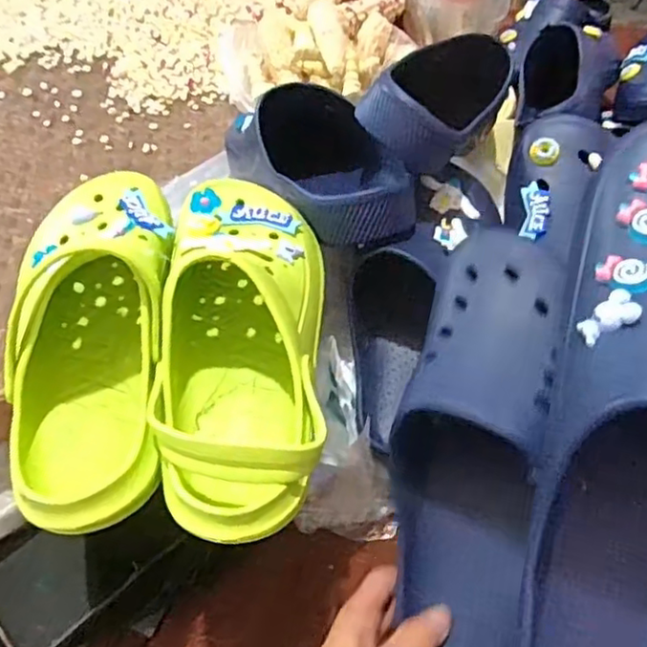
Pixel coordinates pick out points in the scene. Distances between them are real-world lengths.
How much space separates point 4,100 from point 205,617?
2.362 feet

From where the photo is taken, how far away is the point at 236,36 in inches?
30.74

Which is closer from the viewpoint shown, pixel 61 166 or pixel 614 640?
pixel 614 640

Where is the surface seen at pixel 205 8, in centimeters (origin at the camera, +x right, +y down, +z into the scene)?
(-18.7, -50.3, 101.3)

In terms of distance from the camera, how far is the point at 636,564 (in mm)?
278

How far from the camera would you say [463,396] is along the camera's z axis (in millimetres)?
383

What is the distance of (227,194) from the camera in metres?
0.515

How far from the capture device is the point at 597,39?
0.775 meters

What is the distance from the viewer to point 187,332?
0.472 m

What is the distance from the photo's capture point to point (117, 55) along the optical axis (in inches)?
36.24

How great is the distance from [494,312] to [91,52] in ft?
2.567

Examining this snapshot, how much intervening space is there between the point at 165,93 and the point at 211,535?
0.697 meters

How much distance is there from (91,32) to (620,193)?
890mm

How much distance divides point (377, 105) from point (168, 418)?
0.294 meters

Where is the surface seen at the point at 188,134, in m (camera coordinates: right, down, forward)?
(-0.175, -0.247, 0.829)

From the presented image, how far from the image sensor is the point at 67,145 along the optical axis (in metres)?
0.812

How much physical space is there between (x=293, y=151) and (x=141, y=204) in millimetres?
188

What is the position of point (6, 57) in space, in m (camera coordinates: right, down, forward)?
(-0.448, -0.376, 0.905)

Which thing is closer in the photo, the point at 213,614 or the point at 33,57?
the point at 213,614

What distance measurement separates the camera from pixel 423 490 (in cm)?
40.6

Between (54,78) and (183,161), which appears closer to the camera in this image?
(183,161)

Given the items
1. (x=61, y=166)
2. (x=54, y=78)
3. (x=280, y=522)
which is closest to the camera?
(x=280, y=522)

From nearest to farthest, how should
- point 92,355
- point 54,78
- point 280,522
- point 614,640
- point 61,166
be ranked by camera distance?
point 614,640 → point 280,522 → point 92,355 → point 61,166 → point 54,78
